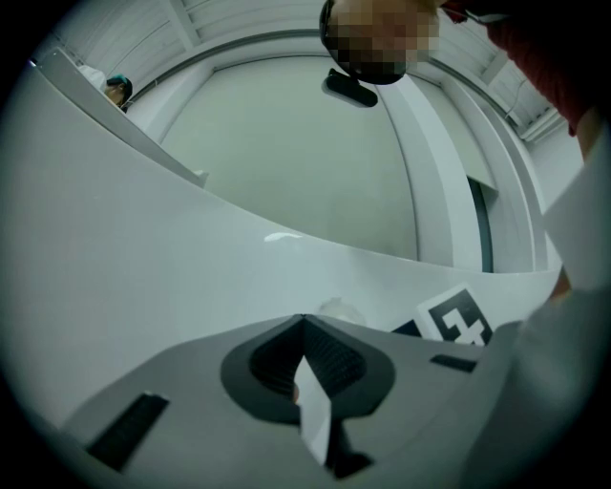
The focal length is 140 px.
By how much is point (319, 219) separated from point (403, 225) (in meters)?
0.364

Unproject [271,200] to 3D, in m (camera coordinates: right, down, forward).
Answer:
(-0.130, -0.170, 0.520)

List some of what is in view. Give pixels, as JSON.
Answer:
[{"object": "tub wall", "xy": [143, 267]}]

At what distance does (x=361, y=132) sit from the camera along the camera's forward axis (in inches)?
23.18

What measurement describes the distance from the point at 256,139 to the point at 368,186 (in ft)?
1.791

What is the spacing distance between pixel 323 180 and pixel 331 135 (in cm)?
26.7

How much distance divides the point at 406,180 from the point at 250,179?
2.282ft

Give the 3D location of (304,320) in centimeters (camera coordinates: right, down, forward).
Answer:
(-0.2, 5.6, 10.1)

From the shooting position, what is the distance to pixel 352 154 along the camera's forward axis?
56.9 cm

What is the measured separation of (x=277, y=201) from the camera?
52.0cm

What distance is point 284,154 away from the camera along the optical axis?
55.0 cm

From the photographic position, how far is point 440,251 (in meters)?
0.439

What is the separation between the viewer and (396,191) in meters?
0.558

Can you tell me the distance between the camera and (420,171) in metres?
0.536

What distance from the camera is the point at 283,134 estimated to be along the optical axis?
0.566 metres
